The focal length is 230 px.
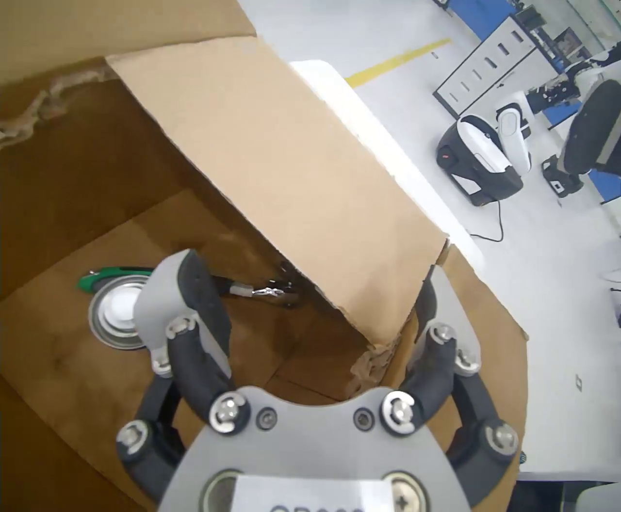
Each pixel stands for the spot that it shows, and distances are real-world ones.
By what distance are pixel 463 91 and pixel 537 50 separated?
653 millimetres

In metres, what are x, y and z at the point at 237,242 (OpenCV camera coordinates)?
(-0.091, -0.016, 0.271)

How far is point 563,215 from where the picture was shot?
270.0 cm

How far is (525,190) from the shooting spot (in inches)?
95.59

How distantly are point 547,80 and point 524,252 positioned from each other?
57.71 inches

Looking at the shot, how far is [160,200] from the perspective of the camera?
242 mm

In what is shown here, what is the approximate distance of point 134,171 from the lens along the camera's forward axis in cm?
18.5

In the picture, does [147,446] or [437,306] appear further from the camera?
[437,306]

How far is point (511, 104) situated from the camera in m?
1.448

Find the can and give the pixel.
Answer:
(116, 314)

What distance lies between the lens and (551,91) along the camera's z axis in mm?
1234

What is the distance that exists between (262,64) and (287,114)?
0.046 m

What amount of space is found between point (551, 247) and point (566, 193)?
116.8 cm

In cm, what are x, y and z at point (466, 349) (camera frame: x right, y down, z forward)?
(5.2, 3.2, 7.8)

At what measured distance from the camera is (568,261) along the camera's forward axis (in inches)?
93.53

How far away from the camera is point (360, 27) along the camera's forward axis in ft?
6.932

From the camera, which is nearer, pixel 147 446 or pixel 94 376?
pixel 147 446

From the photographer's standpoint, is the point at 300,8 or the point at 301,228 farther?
the point at 300,8
